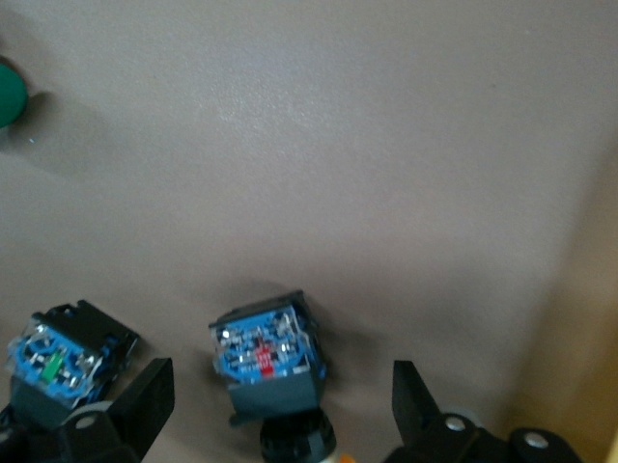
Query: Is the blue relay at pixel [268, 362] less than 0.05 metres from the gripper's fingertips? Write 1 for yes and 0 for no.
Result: 1
